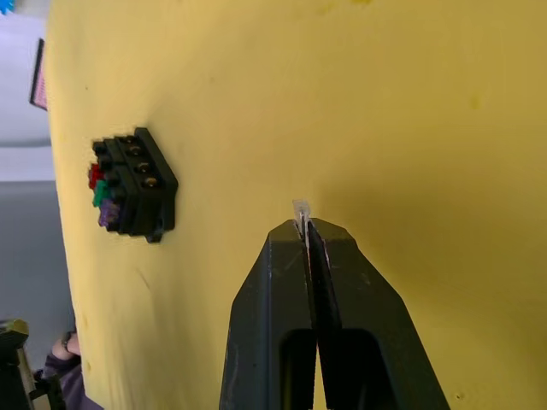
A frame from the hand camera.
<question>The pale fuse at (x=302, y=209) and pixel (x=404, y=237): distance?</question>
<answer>about 1.2 inches</answer>
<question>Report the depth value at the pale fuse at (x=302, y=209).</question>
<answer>about 4.2 inches</answer>
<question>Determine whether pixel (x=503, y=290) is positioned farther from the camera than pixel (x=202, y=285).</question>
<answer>no</answer>
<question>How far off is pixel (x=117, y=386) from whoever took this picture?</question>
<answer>about 13.1 inches</answer>
